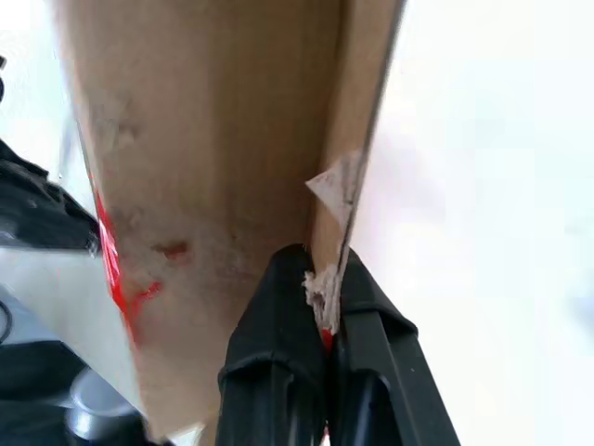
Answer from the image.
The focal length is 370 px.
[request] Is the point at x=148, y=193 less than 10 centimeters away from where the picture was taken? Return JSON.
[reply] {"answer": true}
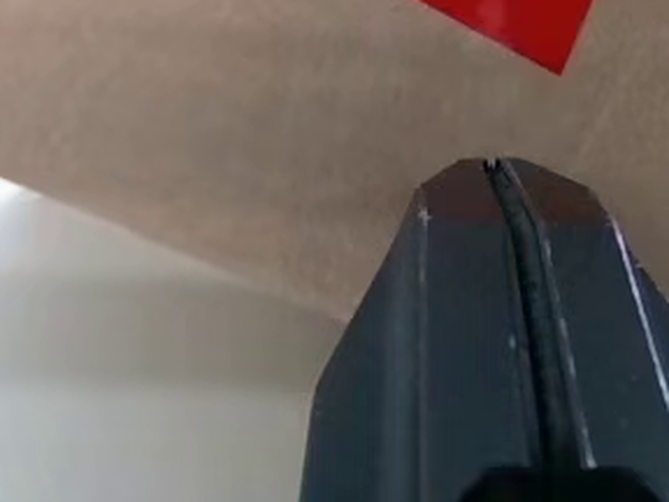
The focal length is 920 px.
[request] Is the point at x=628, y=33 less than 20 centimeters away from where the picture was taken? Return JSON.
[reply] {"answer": true}
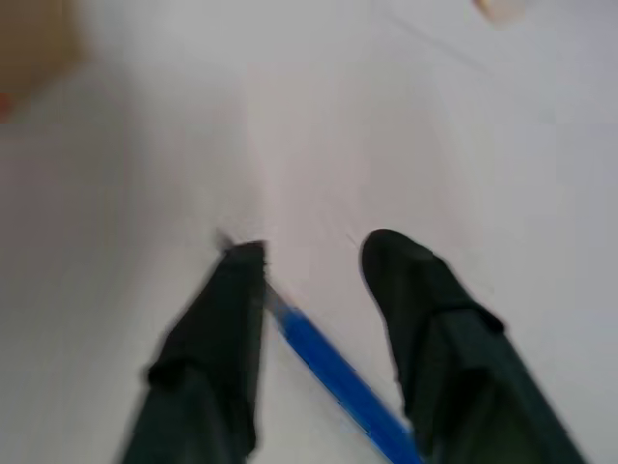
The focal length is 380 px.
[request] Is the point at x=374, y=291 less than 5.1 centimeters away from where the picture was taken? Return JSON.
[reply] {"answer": false}
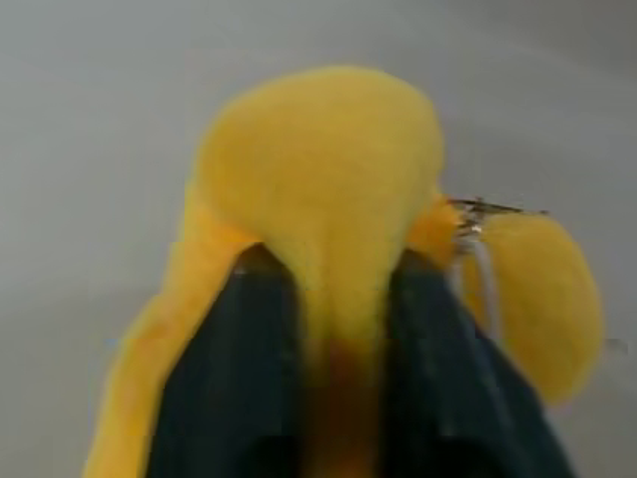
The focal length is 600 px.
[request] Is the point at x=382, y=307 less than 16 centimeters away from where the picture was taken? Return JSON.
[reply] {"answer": true}
